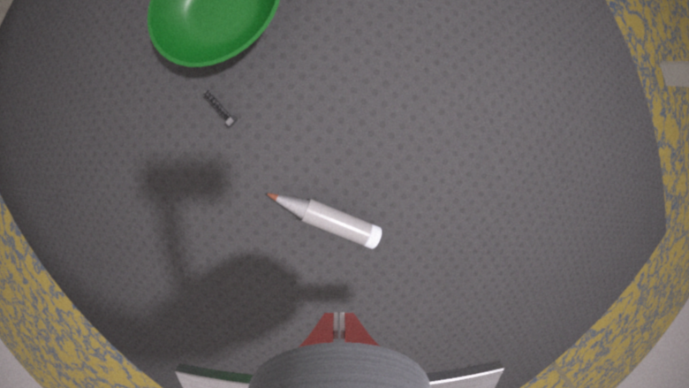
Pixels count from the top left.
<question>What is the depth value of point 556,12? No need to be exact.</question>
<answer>7 inches</answer>
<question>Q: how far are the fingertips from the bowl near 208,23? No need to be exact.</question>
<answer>9 inches</answer>
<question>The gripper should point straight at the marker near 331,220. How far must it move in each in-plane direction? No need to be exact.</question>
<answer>0 inches to the left / 1 inch up</answer>
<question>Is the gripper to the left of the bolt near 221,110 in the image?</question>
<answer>nope</answer>
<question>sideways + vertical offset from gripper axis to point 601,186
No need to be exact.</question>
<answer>12 inches to the right / 2 inches up</answer>
